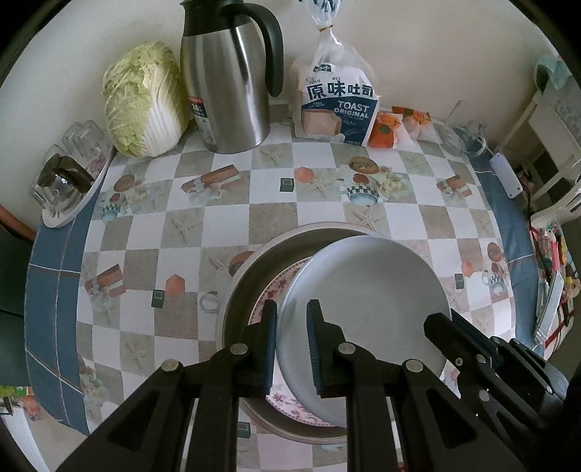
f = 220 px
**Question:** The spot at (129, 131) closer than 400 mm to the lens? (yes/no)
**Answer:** Yes

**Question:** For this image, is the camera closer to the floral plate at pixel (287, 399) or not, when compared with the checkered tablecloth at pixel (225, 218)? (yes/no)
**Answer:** Yes

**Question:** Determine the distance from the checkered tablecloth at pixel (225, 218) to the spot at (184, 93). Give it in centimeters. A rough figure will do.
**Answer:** 23 cm

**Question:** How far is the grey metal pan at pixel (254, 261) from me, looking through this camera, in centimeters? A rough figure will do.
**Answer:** 21 cm

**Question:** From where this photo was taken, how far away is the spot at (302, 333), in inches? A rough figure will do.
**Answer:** 5 in

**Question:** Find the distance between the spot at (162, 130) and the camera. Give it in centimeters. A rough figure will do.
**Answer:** 28 cm

